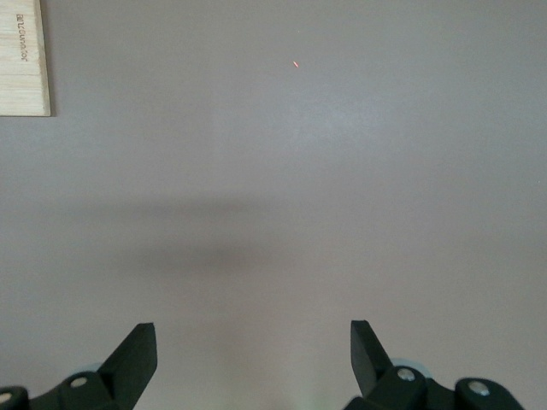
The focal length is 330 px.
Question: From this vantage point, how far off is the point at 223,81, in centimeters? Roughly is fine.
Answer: 55 cm

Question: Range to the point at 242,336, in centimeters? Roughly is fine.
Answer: 63 cm

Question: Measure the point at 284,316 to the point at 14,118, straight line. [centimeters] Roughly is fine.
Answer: 59 cm

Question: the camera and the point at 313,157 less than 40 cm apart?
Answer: no

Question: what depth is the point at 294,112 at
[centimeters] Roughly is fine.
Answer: 56 cm

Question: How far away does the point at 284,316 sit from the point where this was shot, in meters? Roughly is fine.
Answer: 0.62 m

